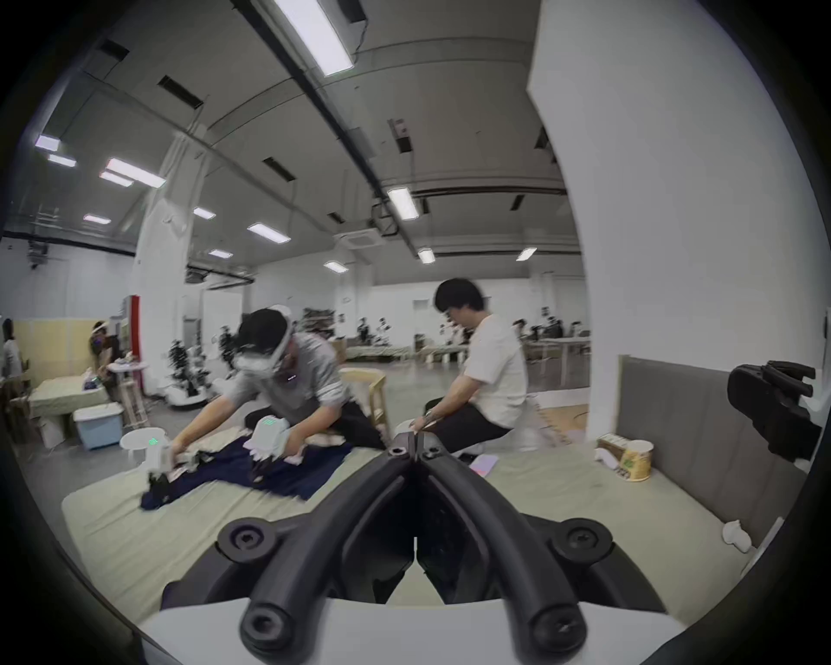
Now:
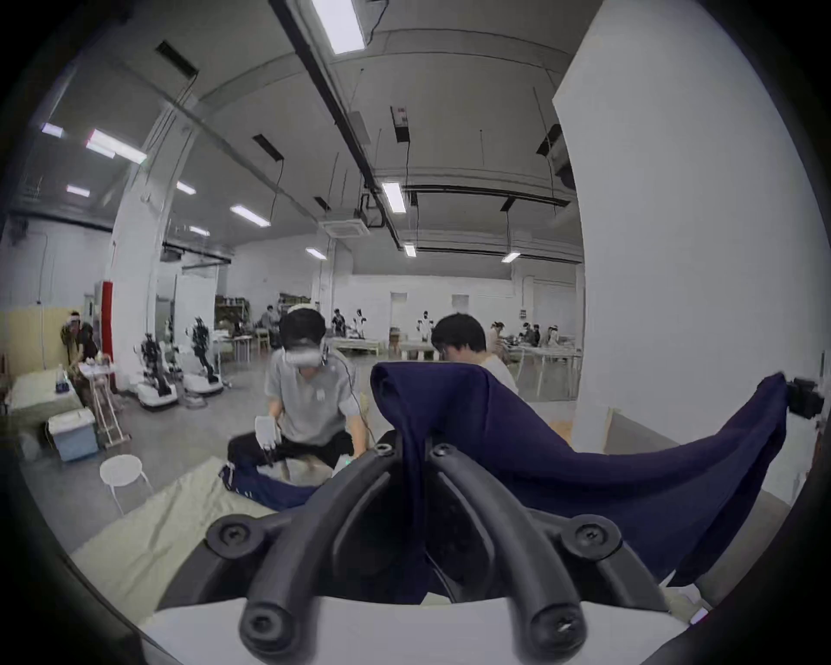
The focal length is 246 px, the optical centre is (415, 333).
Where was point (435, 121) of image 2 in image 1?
[434, 128]
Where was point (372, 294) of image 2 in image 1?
[394, 303]
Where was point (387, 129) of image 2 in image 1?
[388, 141]
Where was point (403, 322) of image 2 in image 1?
[427, 328]
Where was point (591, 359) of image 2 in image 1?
[598, 314]
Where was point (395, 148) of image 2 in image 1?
[399, 158]
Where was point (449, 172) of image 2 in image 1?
[454, 176]
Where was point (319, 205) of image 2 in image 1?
[334, 220]
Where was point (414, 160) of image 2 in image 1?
[419, 167]
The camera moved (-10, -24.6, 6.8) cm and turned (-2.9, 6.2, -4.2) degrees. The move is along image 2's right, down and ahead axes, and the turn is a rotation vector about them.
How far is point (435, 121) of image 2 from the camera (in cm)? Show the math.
Same point in image 1: (434, 128)
Lens distortion: too large to triangulate
Depth by eye: about 383.5 cm
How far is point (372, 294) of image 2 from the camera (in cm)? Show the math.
Same point in image 1: (394, 303)
Lens distortion: small
Without the rotation = (394, 303) rotated by (2.9, -6.2, 4.2) degrees = (369, 287)
Shift in y = 287 - 294 = -7 px, too small to triangulate
Depth by eye: about 869.4 cm
